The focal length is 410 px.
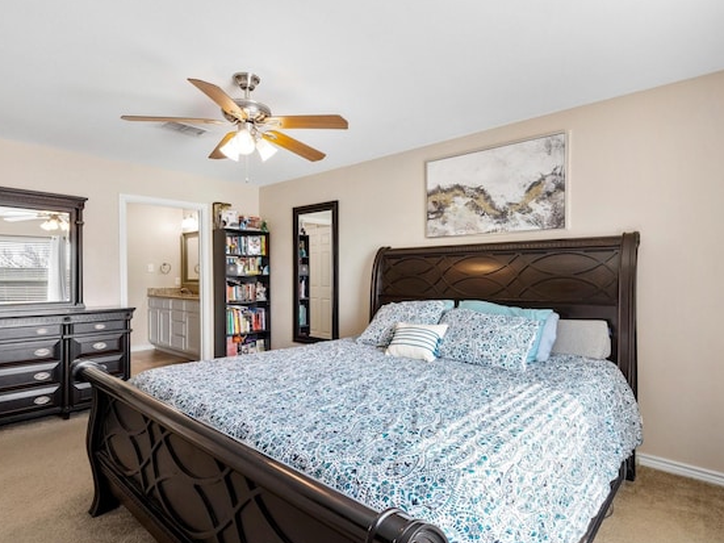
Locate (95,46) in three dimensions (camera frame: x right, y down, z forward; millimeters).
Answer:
(-1382, -1169, 2192)

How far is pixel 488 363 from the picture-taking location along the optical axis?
7.87ft

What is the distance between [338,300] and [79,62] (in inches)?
114

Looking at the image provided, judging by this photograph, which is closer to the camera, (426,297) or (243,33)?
(243,33)

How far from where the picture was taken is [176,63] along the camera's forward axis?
2336mm

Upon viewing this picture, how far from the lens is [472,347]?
98.8 inches

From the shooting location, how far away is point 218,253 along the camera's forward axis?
4.89 metres

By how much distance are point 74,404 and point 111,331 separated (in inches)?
26.0

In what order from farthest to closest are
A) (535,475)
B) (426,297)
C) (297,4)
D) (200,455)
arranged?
(426,297), (297,4), (200,455), (535,475)

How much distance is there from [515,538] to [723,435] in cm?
211

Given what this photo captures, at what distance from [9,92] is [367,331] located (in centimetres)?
288

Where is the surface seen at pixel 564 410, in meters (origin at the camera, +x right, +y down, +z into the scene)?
(0.83, 0.57, 1.63)

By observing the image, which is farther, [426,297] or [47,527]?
[426,297]

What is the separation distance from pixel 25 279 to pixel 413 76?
3.73 meters

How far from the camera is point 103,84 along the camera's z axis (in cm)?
260

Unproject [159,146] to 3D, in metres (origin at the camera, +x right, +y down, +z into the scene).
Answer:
(-1.84, -1.14, 3.83)

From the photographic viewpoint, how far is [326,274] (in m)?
4.66

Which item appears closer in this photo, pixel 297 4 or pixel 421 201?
pixel 297 4

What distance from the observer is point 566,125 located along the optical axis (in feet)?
9.29

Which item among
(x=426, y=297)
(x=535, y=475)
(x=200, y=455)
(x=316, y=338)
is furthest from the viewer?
(x=316, y=338)

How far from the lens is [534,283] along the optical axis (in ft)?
9.44

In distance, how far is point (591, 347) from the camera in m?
2.48

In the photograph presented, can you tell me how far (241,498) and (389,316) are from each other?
203cm
